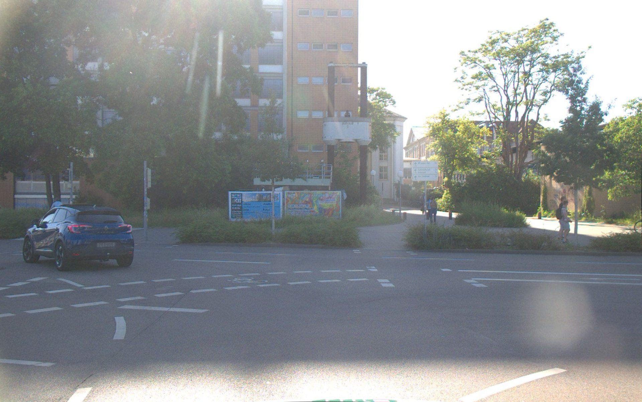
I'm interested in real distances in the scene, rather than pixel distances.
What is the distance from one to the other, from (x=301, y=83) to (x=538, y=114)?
25286 millimetres

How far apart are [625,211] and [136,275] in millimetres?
34614

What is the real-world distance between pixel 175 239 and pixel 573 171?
16.2 meters

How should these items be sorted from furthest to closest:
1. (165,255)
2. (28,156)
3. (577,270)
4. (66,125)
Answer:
(28,156)
(66,125)
(165,255)
(577,270)

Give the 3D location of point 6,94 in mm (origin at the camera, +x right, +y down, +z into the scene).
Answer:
(-18203, -5553, 30696)

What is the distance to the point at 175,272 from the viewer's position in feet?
43.0

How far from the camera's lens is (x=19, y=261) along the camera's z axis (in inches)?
627

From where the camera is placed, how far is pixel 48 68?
32271mm

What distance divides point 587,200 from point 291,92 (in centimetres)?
3427

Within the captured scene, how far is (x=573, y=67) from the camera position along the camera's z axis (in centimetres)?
2041

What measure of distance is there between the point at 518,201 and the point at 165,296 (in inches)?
1820

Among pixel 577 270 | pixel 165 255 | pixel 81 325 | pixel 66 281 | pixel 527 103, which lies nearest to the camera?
pixel 81 325

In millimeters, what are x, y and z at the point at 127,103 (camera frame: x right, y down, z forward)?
(-11779, -5312, 32046)

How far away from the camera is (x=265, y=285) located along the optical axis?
36.5 ft

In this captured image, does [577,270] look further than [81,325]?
Yes

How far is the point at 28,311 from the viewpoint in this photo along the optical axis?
8.13 meters

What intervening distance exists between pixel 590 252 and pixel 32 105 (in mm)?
28339

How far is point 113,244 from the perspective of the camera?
43.8ft

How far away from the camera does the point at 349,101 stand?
60.9m

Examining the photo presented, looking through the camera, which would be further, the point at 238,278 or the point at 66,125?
the point at 66,125

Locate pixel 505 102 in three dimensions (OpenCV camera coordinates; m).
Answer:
(16.64, -8.44, 50.16)

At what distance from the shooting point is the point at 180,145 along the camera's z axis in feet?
110

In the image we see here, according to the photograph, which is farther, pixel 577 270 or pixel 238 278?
pixel 577 270
